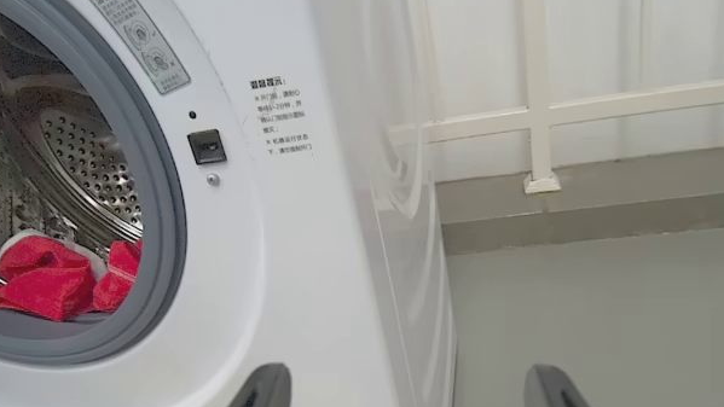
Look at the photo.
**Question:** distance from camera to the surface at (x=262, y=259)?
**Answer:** 44.4 centimetres

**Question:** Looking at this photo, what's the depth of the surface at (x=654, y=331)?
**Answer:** 88.5 centimetres

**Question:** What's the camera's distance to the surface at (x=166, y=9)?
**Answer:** 39.8 centimetres

